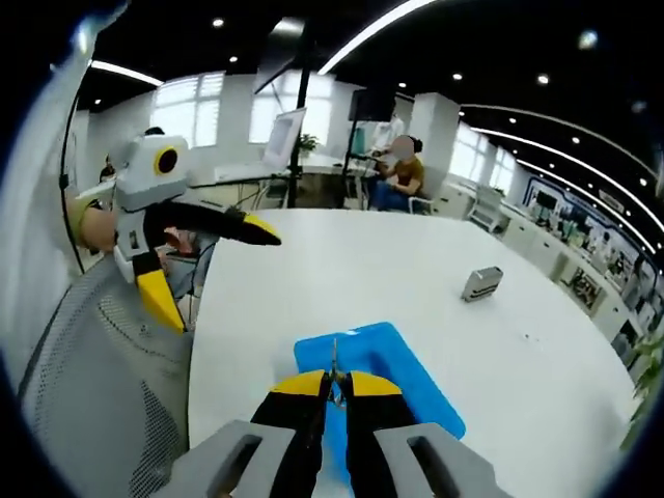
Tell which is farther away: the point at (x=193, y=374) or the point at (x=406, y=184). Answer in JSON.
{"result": "point at (x=406, y=184)"}
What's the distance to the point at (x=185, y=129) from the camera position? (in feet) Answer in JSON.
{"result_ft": 9}
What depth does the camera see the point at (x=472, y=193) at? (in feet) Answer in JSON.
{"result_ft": 9}
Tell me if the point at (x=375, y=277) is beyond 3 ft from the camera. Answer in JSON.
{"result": false}
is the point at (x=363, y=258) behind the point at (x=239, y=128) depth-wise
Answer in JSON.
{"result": false}
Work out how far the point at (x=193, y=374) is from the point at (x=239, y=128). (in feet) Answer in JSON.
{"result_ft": 14}
